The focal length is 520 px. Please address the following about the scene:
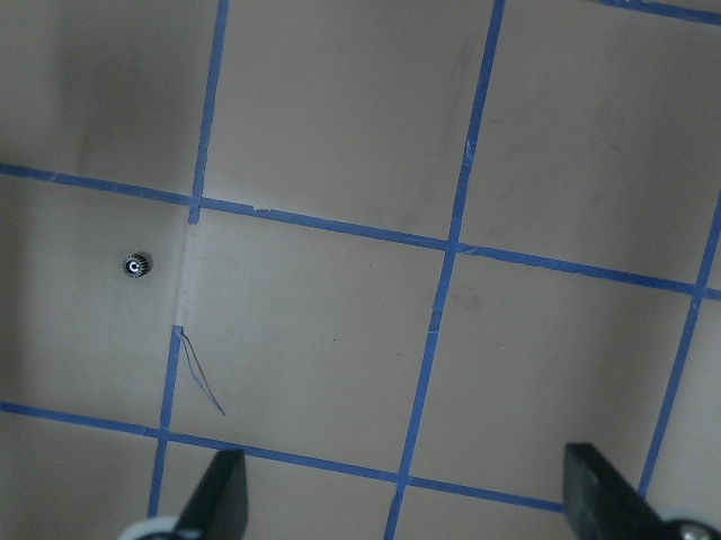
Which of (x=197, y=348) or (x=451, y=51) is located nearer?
(x=451, y=51)

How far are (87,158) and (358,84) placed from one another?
0.265 metres

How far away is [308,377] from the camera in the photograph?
20.42 inches

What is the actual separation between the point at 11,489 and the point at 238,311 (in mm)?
314

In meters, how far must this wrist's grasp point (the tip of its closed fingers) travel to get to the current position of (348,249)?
0.349

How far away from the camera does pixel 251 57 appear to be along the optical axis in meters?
0.478

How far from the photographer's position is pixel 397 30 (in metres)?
0.470

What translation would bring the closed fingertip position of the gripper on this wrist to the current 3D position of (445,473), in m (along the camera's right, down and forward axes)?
(0.072, 0.147, 0.368)

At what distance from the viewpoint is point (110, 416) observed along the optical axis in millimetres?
531

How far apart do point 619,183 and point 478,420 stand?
262 mm

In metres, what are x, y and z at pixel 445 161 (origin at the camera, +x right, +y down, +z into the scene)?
(0.077, -0.101, 0.485)

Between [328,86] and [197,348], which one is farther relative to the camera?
[197,348]

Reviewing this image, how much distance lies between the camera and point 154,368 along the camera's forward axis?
52.2 cm

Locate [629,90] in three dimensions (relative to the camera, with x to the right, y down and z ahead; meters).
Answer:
(0.240, -0.162, 0.472)

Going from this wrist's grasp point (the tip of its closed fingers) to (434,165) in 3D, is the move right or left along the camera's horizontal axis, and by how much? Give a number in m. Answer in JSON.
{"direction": "right", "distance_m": 0.055}

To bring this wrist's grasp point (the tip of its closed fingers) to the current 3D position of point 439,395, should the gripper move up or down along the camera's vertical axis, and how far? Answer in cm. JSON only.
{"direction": "down", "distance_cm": 6.6}

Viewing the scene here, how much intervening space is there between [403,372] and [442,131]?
234mm

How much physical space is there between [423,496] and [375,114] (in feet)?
1.250

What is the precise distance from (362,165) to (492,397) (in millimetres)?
259

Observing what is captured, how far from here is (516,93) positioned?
475 millimetres

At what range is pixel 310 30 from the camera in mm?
473

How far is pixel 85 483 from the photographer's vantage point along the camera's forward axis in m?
0.541

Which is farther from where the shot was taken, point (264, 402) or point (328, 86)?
point (264, 402)

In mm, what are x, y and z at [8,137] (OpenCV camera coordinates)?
(-337, -126, 495)

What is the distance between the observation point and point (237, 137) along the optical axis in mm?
488
